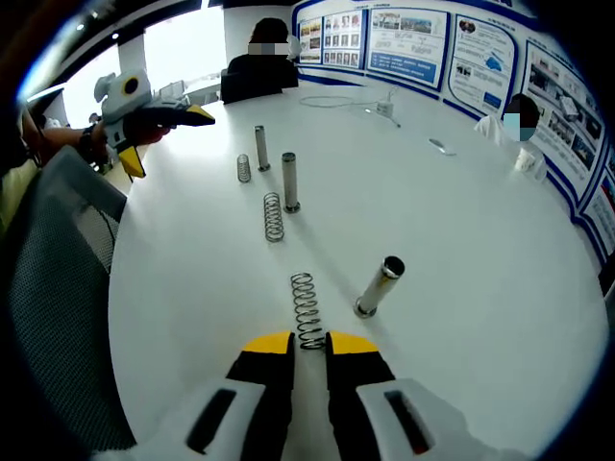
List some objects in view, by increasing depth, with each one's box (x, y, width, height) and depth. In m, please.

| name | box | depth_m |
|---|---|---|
| metal cylinder rod | [355, 256, 50, 62] | 0.088 |
| metal spring | [290, 273, 35, 77] | 0.121 |
| metal cylinder rod | [282, 153, 18, 60] | 0.151 |
| metal spring | [263, 192, 21, 50] | 0.186 |
| metal cylinder rod | [255, 126, 15, 46] | 0.210 |
| metal spring | [236, 154, 15, 28] | 0.256 |
| white power adapter | [377, 101, 17, 17] | 0.410 |

